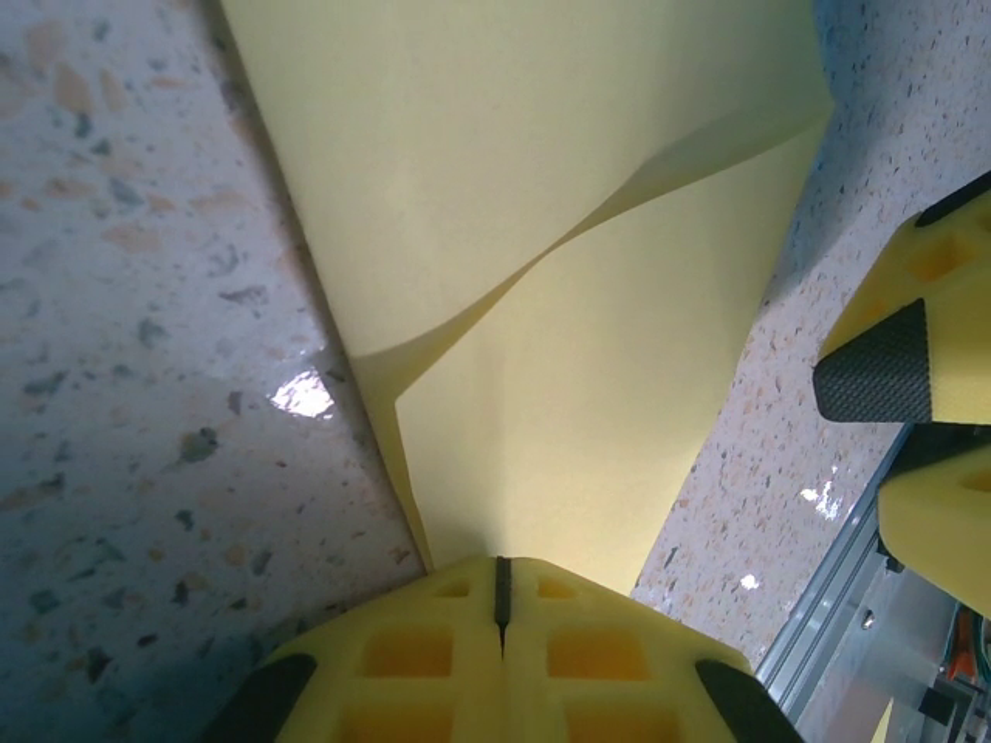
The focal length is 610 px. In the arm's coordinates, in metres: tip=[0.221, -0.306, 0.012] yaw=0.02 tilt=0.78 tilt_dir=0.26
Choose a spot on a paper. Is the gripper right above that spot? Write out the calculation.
Paper: at (545, 192)
Where the gripper would land: (489, 582)
Gap right in the image: about 0.006 m
Gap up in the image: about 0.059 m
Image right, in the arm's axes = (cos(yaw), sin(yaw)) = (cos(0.02), sin(0.02)) = (1.000, 0.020)
Image up, in the arm's axes = (-sin(yaw), cos(yaw)) = (-0.020, 1.000)
Move = gap right * image right + gap up * image up = 0.006 * (1.000, 0.020) + 0.059 * (-0.020, 1.000) = (0.005, 0.059) m
New position = tip + move = (0.221, -0.306) + (0.005, 0.059) = (0.226, -0.247) m
Length of the move = sqrt(0.005^2 + 0.059^2) = 0.059 m
Lined up (within 0.02 m)? 0.059 >= 0.02, so no
